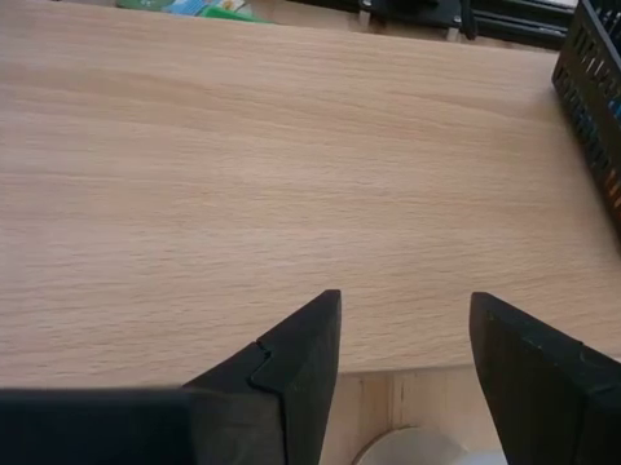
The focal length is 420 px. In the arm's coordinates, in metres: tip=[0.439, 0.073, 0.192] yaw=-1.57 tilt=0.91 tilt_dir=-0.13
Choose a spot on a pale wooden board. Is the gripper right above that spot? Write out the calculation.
Pale wooden board: pixel (287, 168)
Going straight down, the gripper lands at: (375, 363)
Gap right in the picture ~ -0.042 m
Gap up in the picture ~ 0.087 m
Picture right, in the arm's axes = (cos(yaw), sin(yaw)) = (cos(-1.57), sin(-1.57)) = (0.001, -1.000)
Picture up, in the arm's axes = (-sin(yaw), cos(yaw)) = (1.000, 0.001)
Move = gap right * picture right + gap up * picture up = -0.042 * (0.001, -1.000) + 0.087 * (1.000, 0.001) = (0.087, 0.042) m
New position = tip + move = (0.439, 0.073) + (0.087, 0.042) = (0.526, 0.115) m
Distance to move = sqrt(0.087**2 + 0.042**2) = 0.097 m
Lined up (within 0.02 m)? 0.097 >= 0.02, so no
